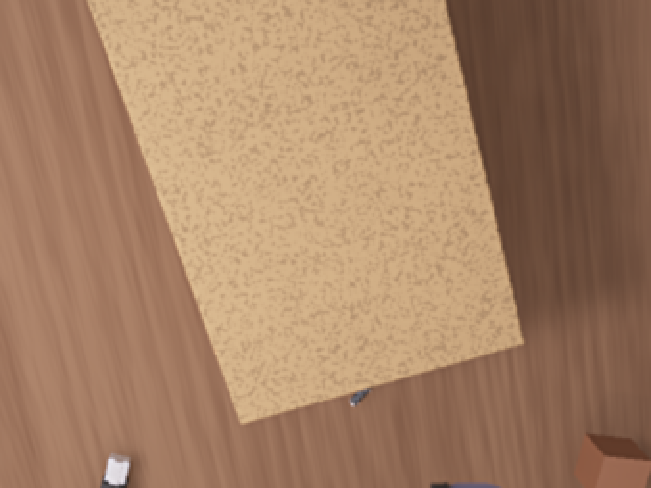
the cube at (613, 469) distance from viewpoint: 0.425m
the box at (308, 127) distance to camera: 0.300m
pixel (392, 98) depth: 0.300m
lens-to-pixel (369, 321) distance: 0.319m
